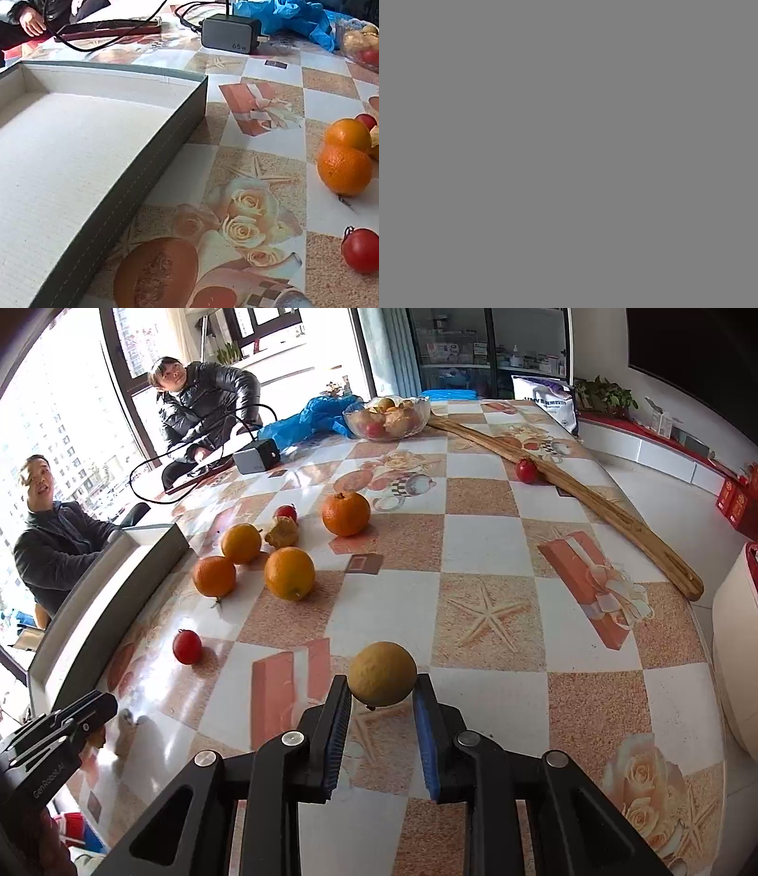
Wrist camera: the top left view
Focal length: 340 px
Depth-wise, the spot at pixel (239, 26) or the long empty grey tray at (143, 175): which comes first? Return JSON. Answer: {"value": "long empty grey tray at (143, 175)"}
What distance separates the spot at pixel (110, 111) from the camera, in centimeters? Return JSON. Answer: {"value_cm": 28.2}
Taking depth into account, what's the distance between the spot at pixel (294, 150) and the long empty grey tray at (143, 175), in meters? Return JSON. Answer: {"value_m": 0.116}
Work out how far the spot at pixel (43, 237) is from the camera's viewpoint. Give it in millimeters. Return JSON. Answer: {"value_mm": 173}
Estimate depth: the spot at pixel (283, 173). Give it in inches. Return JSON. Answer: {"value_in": 8.6}
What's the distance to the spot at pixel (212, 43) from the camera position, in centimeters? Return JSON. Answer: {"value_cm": 41.3}
